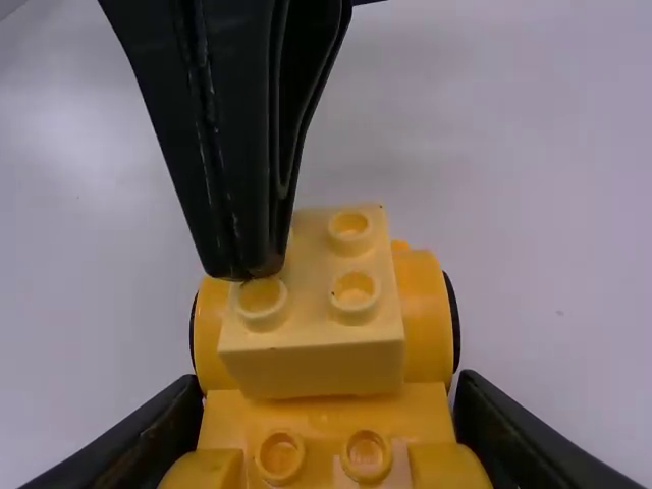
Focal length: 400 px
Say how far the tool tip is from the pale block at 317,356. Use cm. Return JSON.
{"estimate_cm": 2.8}
